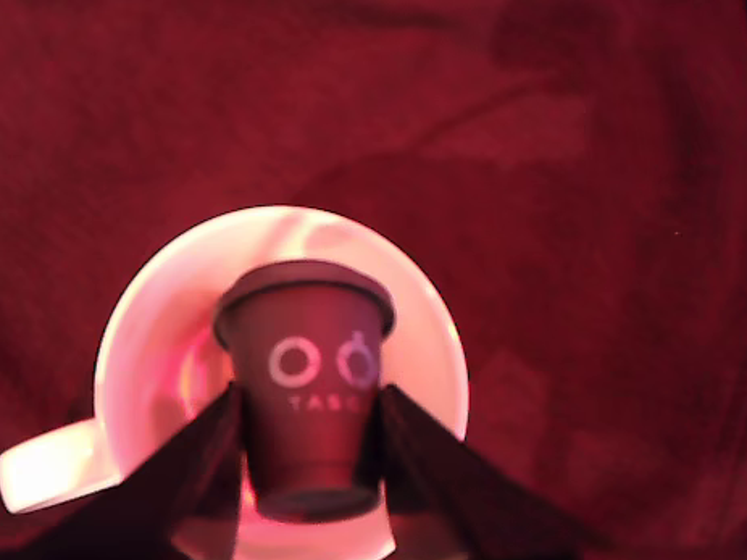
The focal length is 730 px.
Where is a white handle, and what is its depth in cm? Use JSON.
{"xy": [65, 463], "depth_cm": 16.3}
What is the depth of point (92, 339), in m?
0.23
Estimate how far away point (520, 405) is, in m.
0.24
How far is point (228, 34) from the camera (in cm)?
27.0
